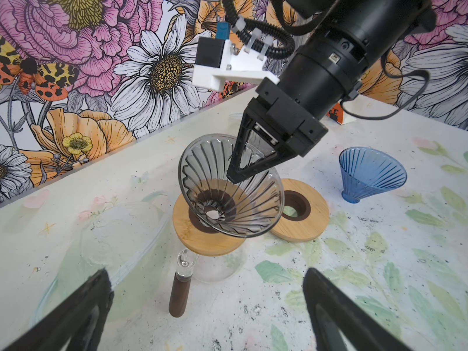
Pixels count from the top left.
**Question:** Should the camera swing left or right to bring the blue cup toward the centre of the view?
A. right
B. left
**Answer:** A

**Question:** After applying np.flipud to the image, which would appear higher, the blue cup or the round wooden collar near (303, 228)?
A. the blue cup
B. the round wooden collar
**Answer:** B

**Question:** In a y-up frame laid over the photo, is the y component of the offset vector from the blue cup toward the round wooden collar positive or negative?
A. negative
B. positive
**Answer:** A

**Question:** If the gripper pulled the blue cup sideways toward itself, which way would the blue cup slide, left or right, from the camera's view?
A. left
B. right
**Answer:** A

